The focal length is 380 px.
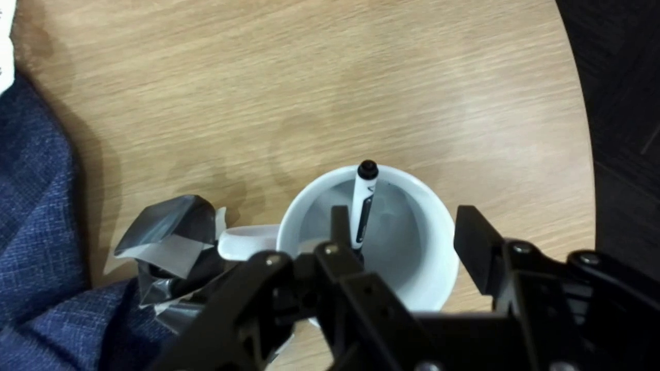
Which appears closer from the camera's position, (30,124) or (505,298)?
(505,298)

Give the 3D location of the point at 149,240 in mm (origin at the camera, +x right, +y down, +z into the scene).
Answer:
(-106, 31, 219)

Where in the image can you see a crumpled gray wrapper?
[170, 232]

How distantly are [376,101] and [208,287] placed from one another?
0.574 ft

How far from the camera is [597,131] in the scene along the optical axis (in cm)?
98.6

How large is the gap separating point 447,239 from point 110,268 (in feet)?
0.776

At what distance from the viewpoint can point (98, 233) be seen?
0.275m

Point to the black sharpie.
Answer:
(364, 206)

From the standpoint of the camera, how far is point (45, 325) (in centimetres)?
24.0

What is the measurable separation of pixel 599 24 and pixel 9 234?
1242 millimetres

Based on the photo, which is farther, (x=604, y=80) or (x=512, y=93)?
(x=604, y=80)

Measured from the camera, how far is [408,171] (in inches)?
10.81

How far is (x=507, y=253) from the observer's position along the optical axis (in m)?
0.122

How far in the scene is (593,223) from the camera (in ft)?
0.908

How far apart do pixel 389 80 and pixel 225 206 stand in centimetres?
14.6

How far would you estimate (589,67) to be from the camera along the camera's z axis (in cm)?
97.9

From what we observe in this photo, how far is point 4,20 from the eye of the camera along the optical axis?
26.6 cm

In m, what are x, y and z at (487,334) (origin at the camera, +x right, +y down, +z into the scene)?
(0.037, 0.035, 0.090)

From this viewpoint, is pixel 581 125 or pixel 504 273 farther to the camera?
pixel 581 125
